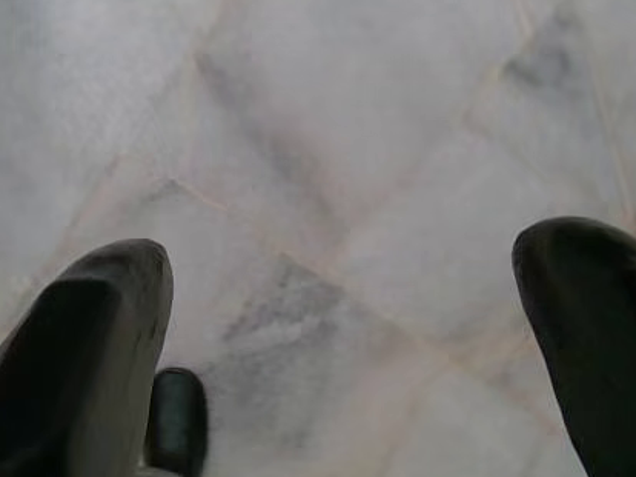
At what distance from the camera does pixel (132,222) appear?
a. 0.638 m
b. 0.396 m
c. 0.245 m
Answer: a
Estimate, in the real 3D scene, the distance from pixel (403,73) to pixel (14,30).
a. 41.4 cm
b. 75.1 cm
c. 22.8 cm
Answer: a
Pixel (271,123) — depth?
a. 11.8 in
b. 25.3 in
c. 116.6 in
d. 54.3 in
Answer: b
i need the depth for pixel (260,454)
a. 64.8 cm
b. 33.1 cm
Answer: a
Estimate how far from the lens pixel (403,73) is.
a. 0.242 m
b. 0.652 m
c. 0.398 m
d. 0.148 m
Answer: b
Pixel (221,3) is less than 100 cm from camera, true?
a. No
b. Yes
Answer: b
